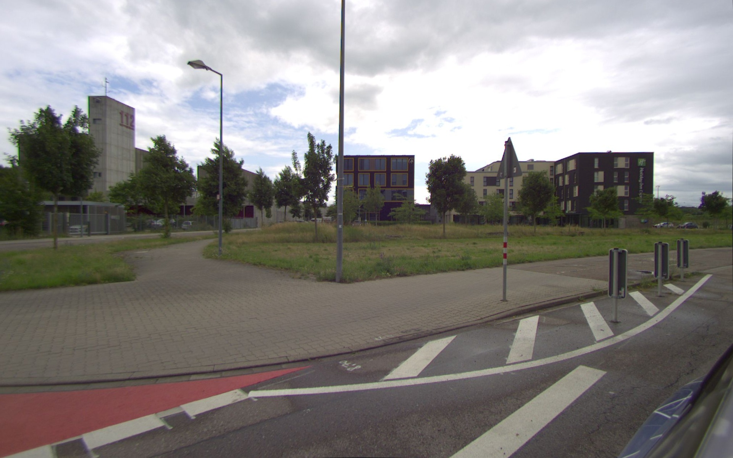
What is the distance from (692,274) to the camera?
36.3ft

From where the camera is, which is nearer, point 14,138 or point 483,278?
point 483,278

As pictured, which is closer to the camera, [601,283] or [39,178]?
[601,283]

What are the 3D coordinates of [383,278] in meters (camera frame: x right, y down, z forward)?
(0.53, 1.28, 9.33)

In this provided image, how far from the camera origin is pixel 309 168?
23758mm

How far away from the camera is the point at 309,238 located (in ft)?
82.2

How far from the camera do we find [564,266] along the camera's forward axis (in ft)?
39.6

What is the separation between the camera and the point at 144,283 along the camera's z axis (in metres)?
9.12

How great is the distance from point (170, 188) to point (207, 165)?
11.0m

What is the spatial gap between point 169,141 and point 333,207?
38926mm

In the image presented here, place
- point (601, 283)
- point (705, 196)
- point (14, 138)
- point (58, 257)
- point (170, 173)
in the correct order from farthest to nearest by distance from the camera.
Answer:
point (705, 196) > point (170, 173) > point (14, 138) > point (58, 257) > point (601, 283)

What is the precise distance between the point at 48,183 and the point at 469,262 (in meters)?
18.0

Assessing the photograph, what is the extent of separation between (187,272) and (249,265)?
1.93 meters

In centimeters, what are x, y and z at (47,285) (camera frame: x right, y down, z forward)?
(-716, 133, 865)

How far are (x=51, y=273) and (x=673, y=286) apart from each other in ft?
49.7

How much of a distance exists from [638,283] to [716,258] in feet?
34.6

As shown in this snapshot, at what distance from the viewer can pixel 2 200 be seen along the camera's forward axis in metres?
28.1

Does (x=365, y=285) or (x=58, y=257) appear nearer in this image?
(x=365, y=285)

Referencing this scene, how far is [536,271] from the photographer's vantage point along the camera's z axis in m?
11.0

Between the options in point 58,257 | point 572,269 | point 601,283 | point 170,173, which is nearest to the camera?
point 601,283

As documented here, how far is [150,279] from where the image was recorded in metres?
9.74

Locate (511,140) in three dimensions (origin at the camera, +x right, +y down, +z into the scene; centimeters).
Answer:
(279, -151, 704)

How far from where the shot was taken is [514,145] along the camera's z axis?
6.90m
